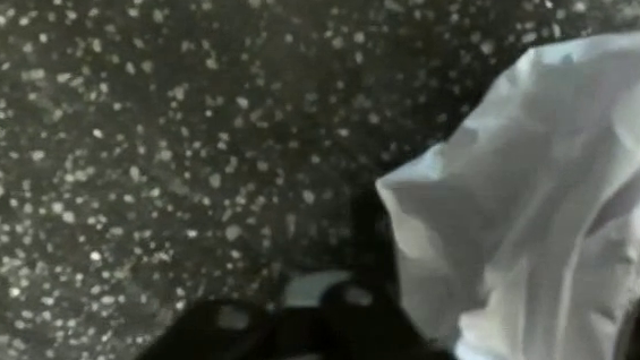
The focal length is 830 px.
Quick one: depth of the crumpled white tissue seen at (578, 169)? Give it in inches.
5.8
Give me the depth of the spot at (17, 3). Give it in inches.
6.4
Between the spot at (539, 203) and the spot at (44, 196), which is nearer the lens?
spot at (539, 203)
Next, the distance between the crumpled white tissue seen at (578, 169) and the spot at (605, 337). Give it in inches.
1.2
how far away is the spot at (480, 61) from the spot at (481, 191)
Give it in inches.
1.0
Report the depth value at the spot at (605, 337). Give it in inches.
5.8
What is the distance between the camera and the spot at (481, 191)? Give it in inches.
6.1
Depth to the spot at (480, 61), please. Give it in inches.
6.2
